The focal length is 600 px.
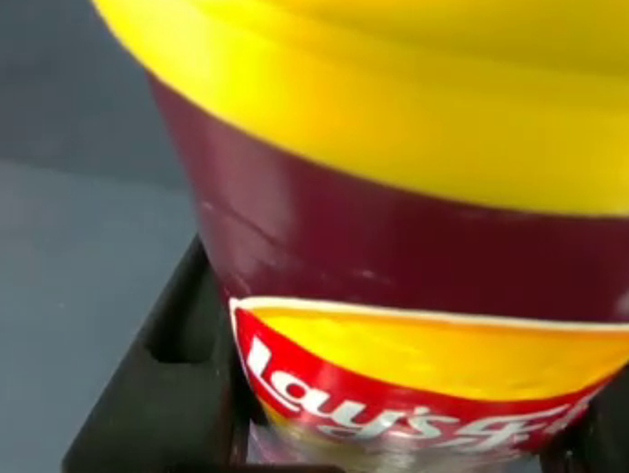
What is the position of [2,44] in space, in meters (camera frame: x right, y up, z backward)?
(-0.179, 0.111, -0.345)

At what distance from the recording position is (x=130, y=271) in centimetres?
26.2

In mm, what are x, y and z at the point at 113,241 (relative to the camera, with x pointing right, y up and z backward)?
(-89, -3, -270)

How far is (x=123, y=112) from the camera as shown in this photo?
12.39 inches

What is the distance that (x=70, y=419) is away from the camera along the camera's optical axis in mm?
226

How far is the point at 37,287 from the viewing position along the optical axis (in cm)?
25.7

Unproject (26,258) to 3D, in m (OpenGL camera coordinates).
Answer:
(-0.125, -0.010, -0.265)

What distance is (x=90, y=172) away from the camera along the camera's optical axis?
11.49 inches

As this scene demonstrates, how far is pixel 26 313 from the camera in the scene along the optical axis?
9.87 inches

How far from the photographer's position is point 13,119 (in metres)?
0.312

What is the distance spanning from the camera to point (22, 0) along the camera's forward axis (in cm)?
36.8

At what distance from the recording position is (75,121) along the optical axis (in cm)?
31.1
